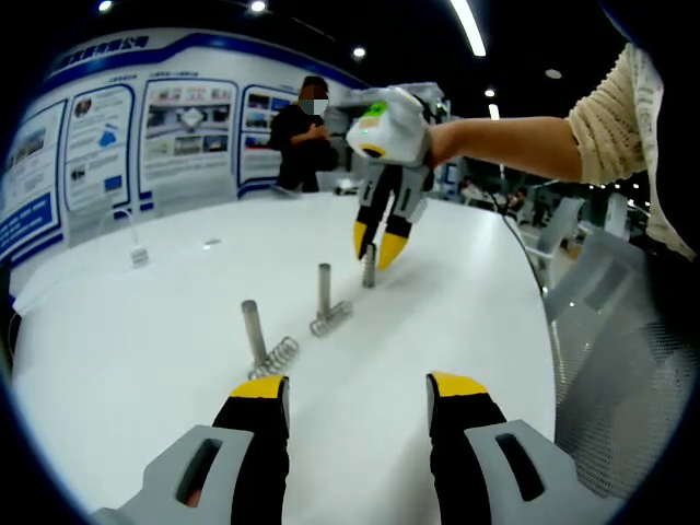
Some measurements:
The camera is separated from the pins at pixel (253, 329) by 148 mm.
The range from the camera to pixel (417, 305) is 265 mm.
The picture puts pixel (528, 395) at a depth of 132 mm.
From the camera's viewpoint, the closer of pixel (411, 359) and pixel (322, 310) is pixel (411, 359).
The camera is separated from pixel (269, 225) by 562 mm.
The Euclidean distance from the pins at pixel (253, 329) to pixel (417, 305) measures 187 mm.
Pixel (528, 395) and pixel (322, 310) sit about 214 mm from each other.
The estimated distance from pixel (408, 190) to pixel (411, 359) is 174 mm.
